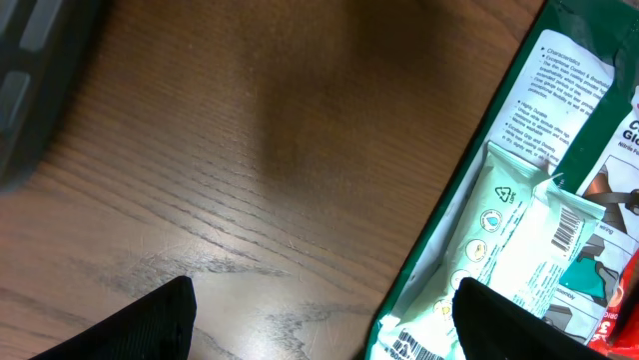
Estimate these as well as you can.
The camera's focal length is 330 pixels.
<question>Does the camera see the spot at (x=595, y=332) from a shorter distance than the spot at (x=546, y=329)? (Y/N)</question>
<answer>N</answer>
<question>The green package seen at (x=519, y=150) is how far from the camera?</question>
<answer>19.9 cm</answer>
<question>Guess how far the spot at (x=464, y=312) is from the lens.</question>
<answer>8.9 cm</answer>
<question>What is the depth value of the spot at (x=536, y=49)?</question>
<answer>19.5 cm</answer>
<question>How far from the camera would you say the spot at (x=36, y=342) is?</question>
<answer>19.4 cm</answer>
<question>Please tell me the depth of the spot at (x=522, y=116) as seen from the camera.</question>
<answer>19.7 cm</answer>
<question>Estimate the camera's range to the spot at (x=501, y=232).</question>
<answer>18.3 cm</answer>
